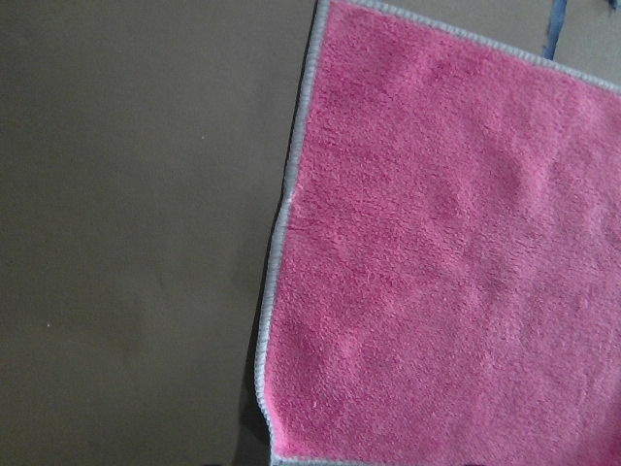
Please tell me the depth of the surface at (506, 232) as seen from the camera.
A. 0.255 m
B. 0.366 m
A. 0.255 m
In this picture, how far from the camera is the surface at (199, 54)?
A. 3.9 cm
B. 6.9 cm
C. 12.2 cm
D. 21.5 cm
D. 21.5 cm
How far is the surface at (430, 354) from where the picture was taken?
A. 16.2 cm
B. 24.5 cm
B. 24.5 cm
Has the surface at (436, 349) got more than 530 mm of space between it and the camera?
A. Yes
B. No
B. No
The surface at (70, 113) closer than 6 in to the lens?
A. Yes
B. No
B. No
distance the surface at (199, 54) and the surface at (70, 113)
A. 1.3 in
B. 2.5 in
B. 2.5 in
